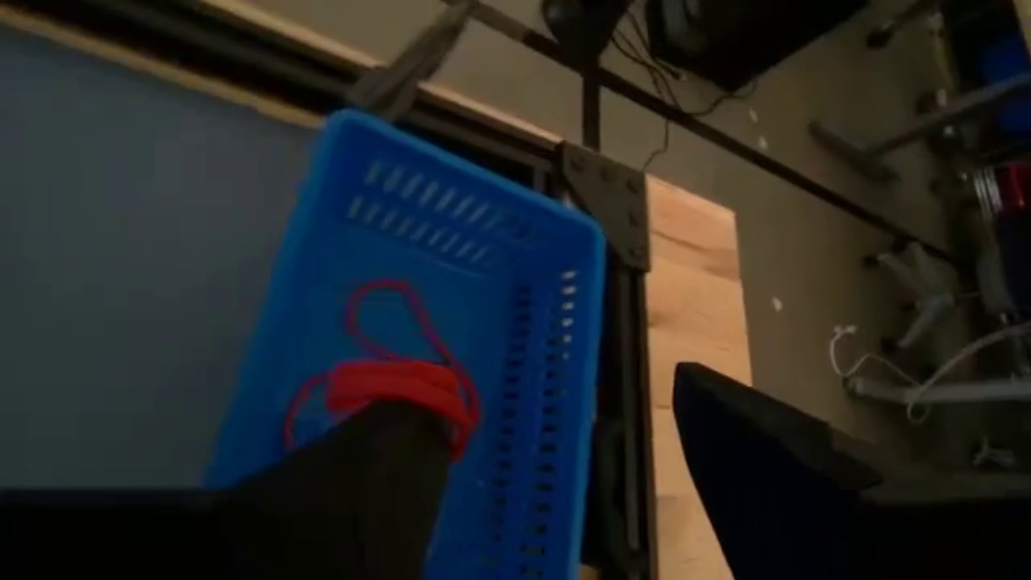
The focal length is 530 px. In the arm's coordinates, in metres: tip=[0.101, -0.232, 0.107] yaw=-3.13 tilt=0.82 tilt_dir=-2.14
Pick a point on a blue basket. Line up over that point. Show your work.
Blue basket: pixel (413, 218)
Spot straight below the gripper: (389, 417)
Offset right in the picture ≈ -0.003 m
Offset up in the picture ≈ 0.078 m
Picture right, in the arm's axes = (cos(yaw), sin(yaw)) = (cos(-3.13), sin(-3.13)) = (-1.000, -0.012)
Picture up, in the arm's axes = (-sin(yaw), cos(yaw)) = (0.012, -1.000)
Move = offset right · picture right + offset up · picture up = -0.003 · (-1.000, -0.012) + 0.078 · (0.012, -1.000) = (0.004, -0.078) m
Goal = tip + move = (0.101, -0.232) + (0.004, -0.078) = (0.105, -0.310) m
Distance to move = √(0.004² + (-0.078)²) = 0.078 m
Already lined up (within 0.02 m)? 0.078 ≥ 0.02, so no
